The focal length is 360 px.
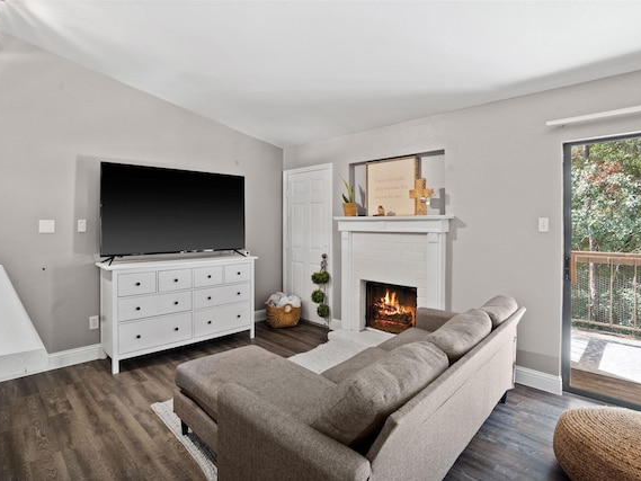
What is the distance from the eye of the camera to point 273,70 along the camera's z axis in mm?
2958

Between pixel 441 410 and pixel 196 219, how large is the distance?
3070 millimetres

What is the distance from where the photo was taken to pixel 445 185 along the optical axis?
337cm

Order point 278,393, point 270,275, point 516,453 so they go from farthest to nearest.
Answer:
point 270,275 > point 516,453 > point 278,393

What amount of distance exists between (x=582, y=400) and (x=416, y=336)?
52.9 inches

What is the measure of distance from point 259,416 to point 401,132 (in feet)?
10.2

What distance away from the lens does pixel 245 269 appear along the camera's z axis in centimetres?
390

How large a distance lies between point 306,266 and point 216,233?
1.26 m

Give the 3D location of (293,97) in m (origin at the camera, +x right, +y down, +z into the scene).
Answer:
(-0.26, -1.37, 3.42)

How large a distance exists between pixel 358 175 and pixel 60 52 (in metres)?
3.07

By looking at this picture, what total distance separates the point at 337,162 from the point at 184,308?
2355 millimetres

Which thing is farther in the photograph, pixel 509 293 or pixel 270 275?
pixel 270 275

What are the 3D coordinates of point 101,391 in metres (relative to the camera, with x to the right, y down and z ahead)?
(-1.69, 1.16, 2.70)

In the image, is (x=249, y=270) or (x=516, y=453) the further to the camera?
(x=249, y=270)

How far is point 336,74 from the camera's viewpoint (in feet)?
9.54

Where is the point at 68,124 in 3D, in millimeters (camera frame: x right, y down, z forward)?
(-2276, -1047, 3150)

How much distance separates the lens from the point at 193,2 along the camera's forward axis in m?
2.27

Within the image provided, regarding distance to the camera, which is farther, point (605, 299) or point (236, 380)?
point (605, 299)

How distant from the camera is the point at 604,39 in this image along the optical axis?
7.16 ft

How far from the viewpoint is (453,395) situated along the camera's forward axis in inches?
59.5

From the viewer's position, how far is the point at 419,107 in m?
3.32

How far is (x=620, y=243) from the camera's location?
2.64m

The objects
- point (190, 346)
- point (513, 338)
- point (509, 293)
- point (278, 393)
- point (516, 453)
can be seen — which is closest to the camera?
point (278, 393)
